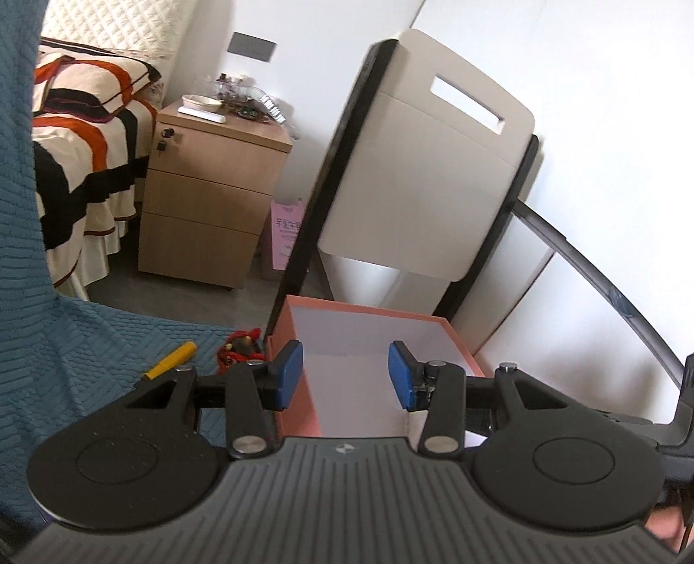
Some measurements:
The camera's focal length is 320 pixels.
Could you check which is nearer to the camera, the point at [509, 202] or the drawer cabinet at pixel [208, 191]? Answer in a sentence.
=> The point at [509, 202] is nearer the lens.
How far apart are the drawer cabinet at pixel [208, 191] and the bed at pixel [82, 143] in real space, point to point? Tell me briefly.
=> Best guess: 0.449 meters.
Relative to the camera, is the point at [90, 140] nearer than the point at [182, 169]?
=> Yes.
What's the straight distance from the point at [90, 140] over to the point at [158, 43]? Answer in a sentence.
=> It's about 0.595 meters.
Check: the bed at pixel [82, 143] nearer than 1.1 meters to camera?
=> Yes.
